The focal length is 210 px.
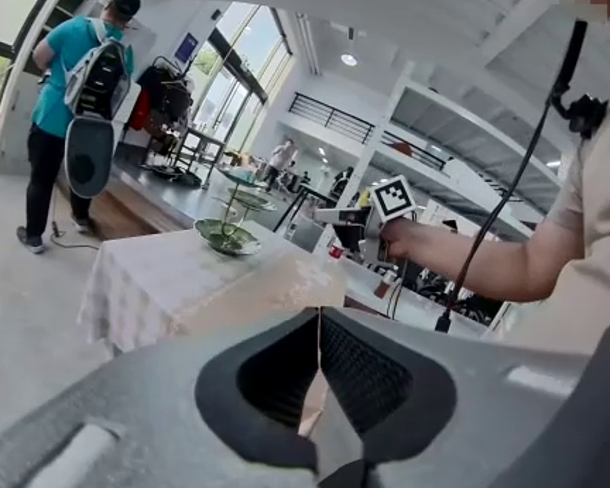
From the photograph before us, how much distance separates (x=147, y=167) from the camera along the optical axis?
2495mm

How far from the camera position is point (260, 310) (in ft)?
1.766

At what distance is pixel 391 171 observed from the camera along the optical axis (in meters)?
1.428

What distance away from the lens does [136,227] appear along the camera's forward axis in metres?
1.640

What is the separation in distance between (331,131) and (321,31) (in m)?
3.146

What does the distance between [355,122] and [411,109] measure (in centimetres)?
594.1

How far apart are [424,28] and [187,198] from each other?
3.072m

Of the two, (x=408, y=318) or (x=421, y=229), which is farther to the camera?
(x=408, y=318)

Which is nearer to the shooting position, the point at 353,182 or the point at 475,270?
the point at 475,270

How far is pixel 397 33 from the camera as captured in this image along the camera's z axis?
1.175 meters

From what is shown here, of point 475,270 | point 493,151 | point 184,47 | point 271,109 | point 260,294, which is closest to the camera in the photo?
point 475,270

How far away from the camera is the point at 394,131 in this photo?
5694mm

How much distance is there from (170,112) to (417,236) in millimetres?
3399

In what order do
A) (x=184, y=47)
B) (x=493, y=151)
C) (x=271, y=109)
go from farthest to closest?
(x=271, y=109), (x=184, y=47), (x=493, y=151)

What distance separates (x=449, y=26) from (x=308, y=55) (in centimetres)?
595.8

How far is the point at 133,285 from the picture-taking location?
0.411 meters

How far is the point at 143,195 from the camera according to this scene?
6.546 feet

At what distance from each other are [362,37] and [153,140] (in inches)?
224.51

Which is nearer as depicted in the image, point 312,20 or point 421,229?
point 421,229

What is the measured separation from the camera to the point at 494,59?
3.307 feet

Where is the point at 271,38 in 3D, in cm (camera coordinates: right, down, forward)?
(-102.5, -547.5, 415.0)

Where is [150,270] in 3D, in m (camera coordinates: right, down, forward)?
(-0.365, 0.073, 0.459)

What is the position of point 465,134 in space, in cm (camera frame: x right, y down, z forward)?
(106.3, -68.9, 106.7)
